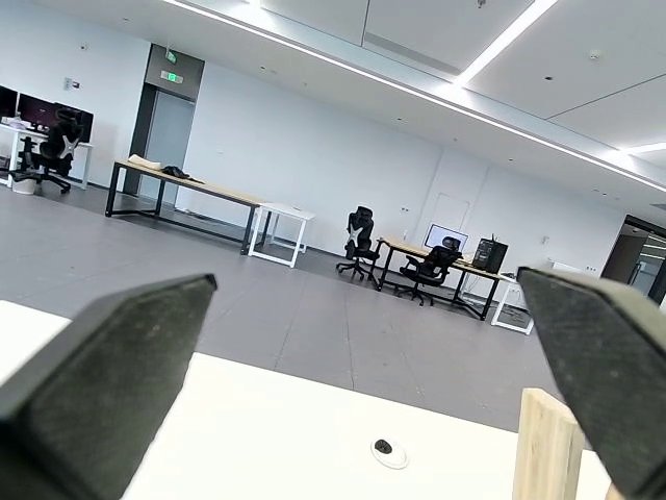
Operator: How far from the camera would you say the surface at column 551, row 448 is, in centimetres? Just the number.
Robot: 22.2
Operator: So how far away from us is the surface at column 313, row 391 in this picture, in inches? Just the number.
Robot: 21.2
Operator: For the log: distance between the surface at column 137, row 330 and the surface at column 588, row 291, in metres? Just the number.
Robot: 0.091
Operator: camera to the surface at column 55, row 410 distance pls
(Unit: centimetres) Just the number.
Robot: 4.5
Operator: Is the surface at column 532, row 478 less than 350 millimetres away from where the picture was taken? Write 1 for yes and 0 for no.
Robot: 1
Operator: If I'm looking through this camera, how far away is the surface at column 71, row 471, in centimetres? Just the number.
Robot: 4.8
